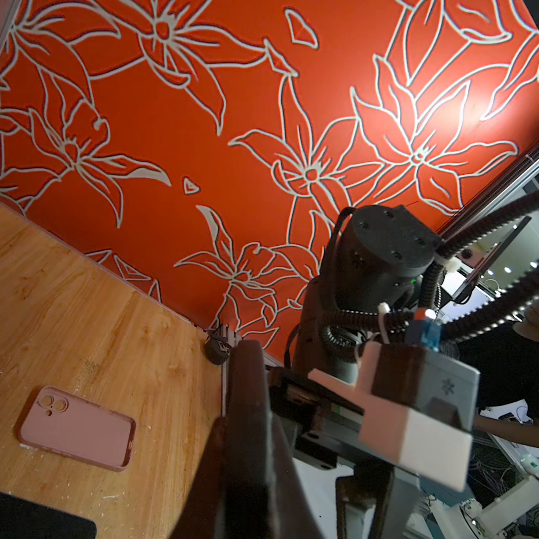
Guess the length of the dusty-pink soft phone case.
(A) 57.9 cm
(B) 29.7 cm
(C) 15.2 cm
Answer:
C
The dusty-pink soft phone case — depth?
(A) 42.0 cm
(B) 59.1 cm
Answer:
A
